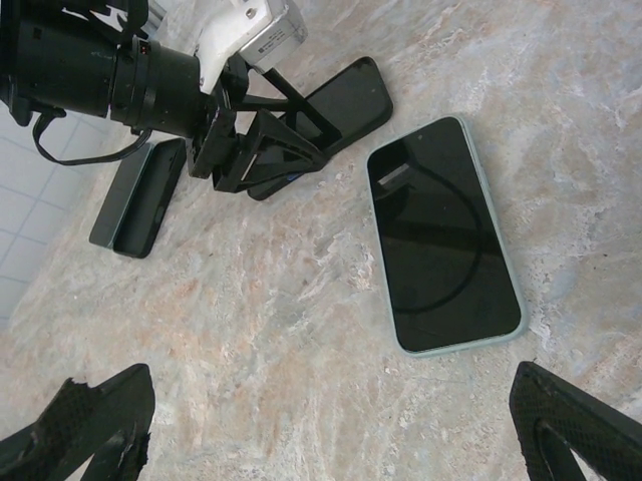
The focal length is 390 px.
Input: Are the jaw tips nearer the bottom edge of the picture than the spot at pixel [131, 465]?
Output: no
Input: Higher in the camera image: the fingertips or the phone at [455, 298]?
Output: the phone at [455, 298]
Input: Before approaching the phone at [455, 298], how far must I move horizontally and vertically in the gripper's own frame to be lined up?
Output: right by 6.9 centimetres; down by 5.1 centimetres
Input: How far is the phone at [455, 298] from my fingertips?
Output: 14.2 centimetres
